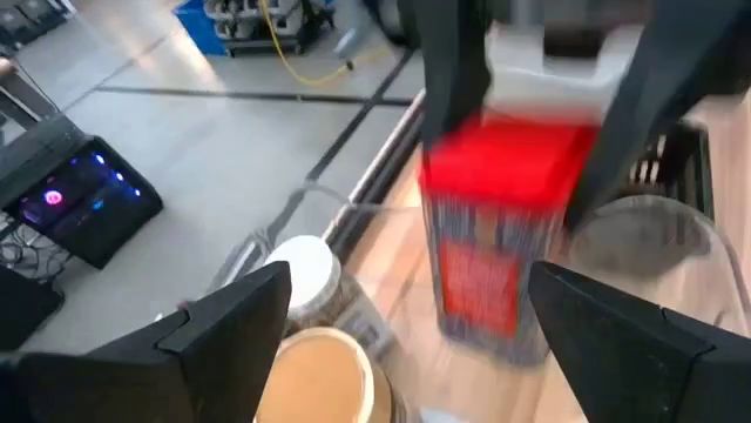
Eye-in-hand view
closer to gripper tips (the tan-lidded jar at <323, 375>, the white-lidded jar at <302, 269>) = the tan-lidded jar
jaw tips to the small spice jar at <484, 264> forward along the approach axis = 18 millimeters
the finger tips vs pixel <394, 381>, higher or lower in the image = higher
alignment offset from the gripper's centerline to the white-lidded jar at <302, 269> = left 53 millimeters / down 44 millimeters
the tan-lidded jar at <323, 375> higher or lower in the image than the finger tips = lower
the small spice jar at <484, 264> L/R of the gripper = right
